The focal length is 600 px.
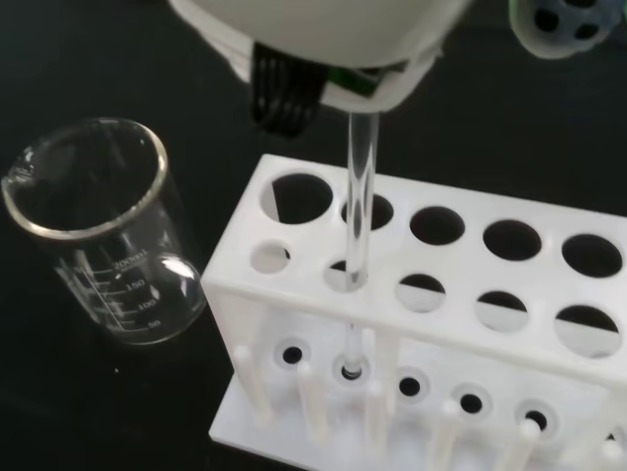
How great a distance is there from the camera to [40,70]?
459 mm

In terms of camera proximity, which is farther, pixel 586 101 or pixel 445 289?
pixel 586 101

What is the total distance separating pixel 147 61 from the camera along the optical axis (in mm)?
456

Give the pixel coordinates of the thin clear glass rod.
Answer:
(358, 210)

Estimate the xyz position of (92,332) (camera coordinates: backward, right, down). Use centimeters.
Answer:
(-31.9, -11.5, 5.1)

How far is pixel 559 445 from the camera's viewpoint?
0.262 m

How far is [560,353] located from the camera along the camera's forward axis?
0.200 m

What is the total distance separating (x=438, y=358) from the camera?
0.957 ft

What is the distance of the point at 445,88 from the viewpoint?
41.5 cm

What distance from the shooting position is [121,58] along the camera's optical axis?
1.513 feet

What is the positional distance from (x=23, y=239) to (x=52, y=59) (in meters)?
0.175

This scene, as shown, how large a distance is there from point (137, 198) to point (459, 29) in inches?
11.23

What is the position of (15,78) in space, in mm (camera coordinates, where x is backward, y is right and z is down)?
(-456, -222, -117)

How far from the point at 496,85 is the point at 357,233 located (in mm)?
266

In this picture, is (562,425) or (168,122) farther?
(168,122)

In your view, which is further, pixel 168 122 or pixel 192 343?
pixel 168 122

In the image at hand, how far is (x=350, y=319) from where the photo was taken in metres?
0.216

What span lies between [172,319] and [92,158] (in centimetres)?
8.7
